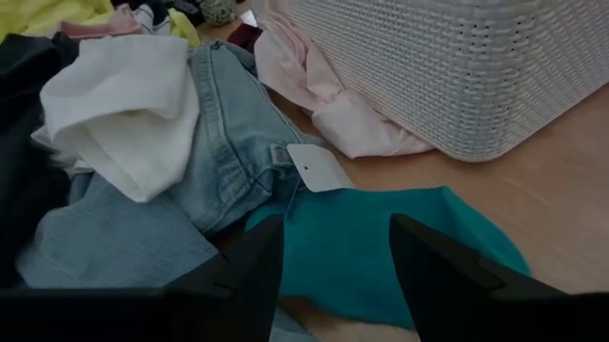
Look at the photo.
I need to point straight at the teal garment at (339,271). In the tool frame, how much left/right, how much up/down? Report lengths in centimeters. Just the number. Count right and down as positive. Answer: [0.7, 5.1]
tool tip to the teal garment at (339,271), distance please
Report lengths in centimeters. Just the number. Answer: 6.4
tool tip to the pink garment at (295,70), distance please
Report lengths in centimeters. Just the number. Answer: 19.1
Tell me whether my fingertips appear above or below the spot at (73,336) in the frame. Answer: above
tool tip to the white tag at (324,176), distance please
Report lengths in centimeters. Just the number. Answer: 8.2
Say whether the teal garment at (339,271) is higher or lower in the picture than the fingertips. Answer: lower
